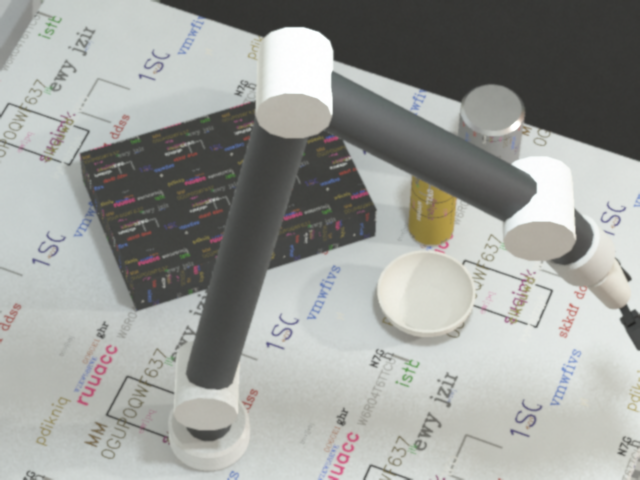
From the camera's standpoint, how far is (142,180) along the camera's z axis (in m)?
2.906

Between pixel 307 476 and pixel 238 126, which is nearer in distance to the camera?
pixel 307 476

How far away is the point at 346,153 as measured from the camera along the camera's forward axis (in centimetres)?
293.1

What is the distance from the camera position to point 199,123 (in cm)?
295.3

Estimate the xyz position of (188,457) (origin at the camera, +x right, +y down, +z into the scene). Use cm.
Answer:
(-14.2, 23.5, 273.8)

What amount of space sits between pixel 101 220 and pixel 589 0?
73.5cm

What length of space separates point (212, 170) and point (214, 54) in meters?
0.222

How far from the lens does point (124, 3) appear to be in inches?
123.05

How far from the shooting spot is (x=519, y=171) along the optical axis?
92.57 inches

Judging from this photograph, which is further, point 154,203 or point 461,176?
point 154,203

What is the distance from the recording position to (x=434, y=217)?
9.426 feet

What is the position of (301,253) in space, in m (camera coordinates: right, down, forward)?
(-0.021, 0.015, 2.902)

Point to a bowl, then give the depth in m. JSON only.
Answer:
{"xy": [426, 293], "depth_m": 2.884}

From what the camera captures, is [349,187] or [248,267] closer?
[248,267]

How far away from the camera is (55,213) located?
2.946 meters

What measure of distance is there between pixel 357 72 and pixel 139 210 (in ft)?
1.166

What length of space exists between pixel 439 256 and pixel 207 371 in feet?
1.238

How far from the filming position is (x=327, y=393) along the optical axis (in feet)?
9.226
